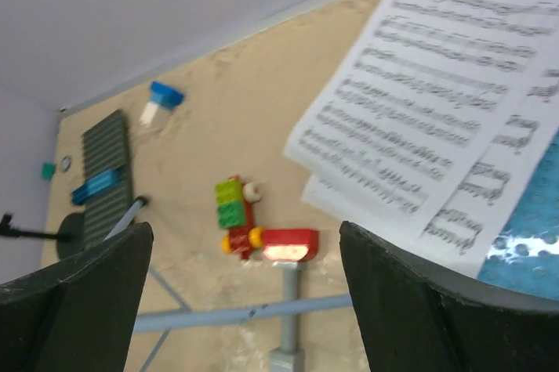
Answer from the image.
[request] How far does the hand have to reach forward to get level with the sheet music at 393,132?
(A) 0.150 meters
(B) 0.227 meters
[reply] (B)
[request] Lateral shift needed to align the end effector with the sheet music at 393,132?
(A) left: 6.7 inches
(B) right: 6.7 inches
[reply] (B)
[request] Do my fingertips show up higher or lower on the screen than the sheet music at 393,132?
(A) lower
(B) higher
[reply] (A)
